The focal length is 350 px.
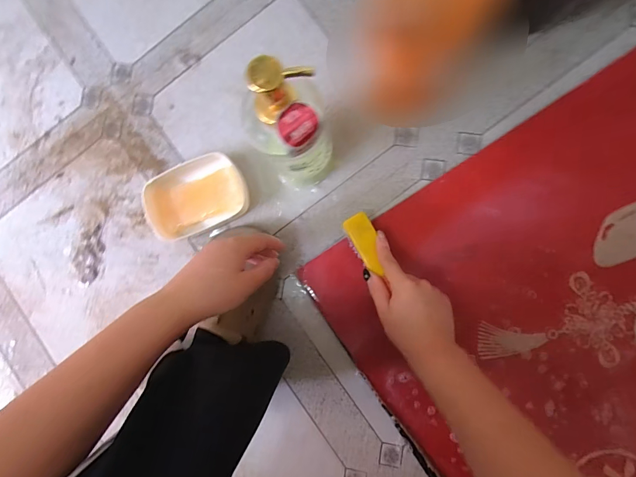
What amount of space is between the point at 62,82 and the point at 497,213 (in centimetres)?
60.5

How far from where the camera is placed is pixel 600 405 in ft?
1.32

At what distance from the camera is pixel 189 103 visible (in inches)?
18.47

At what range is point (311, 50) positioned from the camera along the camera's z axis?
457 mm

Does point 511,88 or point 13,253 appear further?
point 13,253

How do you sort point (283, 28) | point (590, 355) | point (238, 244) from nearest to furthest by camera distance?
point (238, 244) → point (590, 355) → point (283, 28)

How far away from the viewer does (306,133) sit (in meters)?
0.29

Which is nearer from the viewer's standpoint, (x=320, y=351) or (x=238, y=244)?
(x=238, y=244)

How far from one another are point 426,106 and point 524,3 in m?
0.15

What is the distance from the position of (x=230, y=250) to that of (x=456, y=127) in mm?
315

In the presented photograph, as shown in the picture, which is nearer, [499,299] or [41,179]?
[499,299]

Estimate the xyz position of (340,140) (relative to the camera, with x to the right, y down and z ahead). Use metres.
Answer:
(0.029, -0.124, 0.446)

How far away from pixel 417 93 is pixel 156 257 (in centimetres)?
39.9

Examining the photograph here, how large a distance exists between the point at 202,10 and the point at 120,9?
115mm

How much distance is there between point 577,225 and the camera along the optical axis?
0.42 meters

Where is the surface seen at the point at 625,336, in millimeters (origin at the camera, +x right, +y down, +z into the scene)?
(353, 112, 404)

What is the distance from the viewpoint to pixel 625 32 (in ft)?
1.38

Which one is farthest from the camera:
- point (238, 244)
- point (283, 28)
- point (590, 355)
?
point (283, 28)

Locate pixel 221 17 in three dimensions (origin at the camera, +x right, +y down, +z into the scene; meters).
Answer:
(-0.128, -0.294, 0.470)

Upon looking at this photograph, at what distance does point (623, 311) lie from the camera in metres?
0.41

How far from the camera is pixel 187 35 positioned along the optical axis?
0.47m

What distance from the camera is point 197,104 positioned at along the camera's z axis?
46.7 cm
